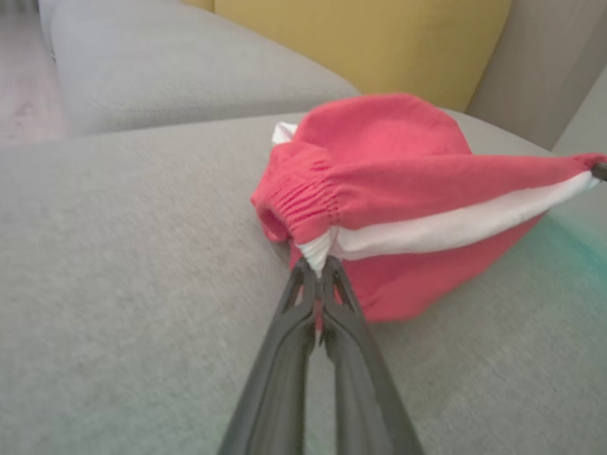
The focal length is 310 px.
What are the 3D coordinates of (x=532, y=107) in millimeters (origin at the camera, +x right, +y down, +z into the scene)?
(575, -303, 750)

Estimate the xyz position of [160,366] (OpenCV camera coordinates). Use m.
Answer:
(-0.061, 0.060, 0.131)

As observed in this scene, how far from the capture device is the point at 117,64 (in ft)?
1.774

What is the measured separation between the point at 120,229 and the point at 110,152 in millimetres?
115

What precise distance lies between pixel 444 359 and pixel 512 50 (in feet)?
2.971

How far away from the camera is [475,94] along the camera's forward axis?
83.4 cm

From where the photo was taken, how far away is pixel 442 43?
64.9cm

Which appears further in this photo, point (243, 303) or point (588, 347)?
point (588, 347)

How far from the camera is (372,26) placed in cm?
70.6

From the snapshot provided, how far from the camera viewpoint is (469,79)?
2.515 feet

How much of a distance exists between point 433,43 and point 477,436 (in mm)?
732

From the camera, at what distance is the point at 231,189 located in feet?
0.770

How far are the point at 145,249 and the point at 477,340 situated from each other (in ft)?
0.645

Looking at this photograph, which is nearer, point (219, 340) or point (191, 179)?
point (219, 340)

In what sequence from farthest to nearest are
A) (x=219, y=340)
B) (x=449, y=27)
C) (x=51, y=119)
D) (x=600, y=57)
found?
1. (x=51, y=119)
2. (x=600, y=57)
3. (x=449, y=27)
4. (x=219, y=340)

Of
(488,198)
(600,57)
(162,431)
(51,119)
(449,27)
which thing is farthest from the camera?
(51,119)

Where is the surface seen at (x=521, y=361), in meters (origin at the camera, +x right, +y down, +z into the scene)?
(0.124, 0.076, 0.163)

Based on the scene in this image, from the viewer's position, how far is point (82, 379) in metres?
0.122

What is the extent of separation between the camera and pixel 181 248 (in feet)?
0.597

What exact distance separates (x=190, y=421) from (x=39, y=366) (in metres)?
0.067

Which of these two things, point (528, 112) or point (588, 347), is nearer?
point (588, 347)

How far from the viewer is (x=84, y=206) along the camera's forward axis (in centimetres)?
20.1

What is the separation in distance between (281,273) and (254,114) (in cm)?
44.2
